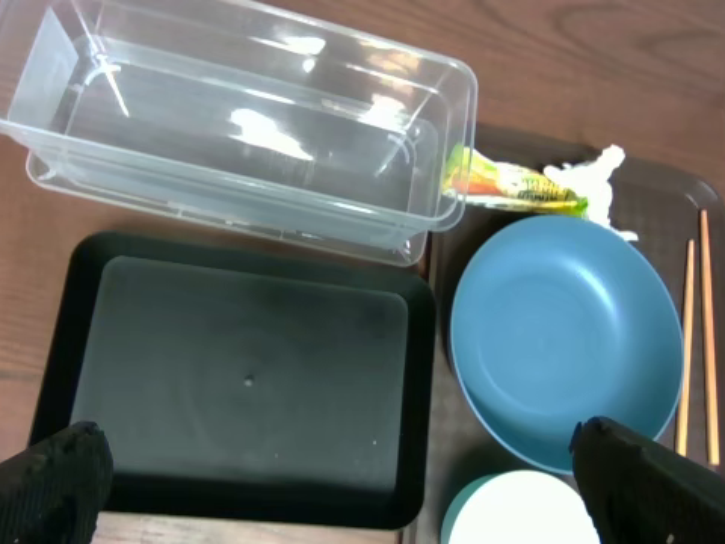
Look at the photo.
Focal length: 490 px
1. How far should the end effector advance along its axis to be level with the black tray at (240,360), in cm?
24.3
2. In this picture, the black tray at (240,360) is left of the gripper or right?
left
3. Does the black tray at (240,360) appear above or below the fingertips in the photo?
above
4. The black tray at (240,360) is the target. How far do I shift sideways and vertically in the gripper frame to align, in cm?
7.5 to the left, 15.8 down
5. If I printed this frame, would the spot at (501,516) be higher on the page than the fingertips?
no
